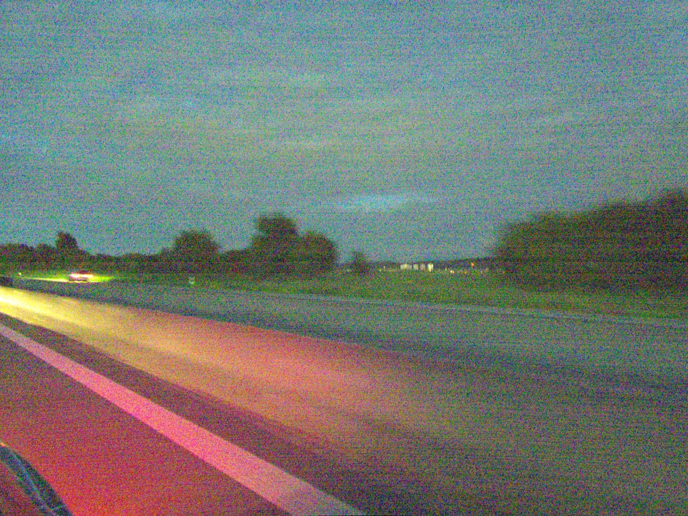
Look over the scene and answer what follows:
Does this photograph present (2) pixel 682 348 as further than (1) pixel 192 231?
No

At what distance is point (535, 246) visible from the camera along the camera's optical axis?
25.4 meters

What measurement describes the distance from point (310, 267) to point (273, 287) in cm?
403

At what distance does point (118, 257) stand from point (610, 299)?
3117 inches

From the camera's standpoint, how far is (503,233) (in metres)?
28.5

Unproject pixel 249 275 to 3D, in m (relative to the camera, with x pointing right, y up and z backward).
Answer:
(-10.32, -1.86, -47.72)

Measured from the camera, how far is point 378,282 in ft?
108

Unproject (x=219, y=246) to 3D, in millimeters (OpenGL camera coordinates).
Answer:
(-16577, 1486, -58339)

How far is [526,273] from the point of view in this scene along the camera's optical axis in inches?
1008

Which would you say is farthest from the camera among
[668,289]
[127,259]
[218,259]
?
[127,259]

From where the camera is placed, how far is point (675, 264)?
20.4 meters

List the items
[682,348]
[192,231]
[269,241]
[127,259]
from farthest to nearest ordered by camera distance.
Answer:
[127,259]
[192,231]
[269,241]
[682,348]

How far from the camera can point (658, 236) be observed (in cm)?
2066

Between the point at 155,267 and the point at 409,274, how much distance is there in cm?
4711

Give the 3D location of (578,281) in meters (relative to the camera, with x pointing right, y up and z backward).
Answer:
(13.21, -1.30, -23.60)

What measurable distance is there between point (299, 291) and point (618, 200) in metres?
23.2

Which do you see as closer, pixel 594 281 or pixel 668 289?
pixel 668 289

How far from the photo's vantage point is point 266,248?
44944mm

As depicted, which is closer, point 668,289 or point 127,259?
point 668,289

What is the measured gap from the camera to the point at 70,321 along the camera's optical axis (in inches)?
370

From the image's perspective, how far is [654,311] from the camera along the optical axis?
57.8 ft

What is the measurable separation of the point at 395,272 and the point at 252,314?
1076 inches

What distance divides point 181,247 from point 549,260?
47979 mm
